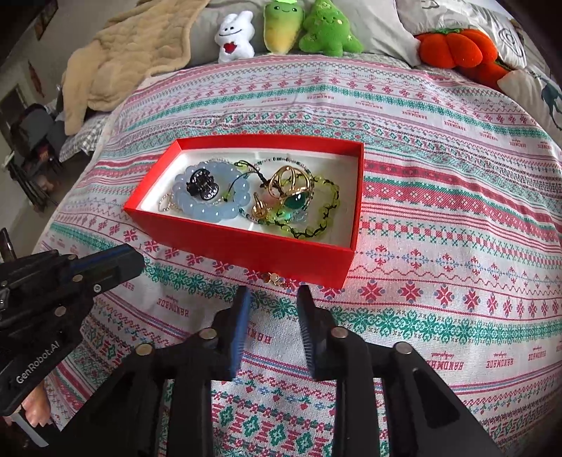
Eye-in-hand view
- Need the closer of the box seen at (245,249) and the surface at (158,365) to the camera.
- The surface at (158,365).
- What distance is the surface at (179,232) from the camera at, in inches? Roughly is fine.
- It's 6 in away.
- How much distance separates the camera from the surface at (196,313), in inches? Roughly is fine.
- I'd estimate 6 in.
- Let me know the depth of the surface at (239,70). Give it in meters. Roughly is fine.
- I'd say 0.33 m.
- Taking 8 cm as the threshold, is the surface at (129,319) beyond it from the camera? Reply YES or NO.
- YES
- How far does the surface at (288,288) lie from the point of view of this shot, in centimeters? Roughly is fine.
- It's 15 cm away.
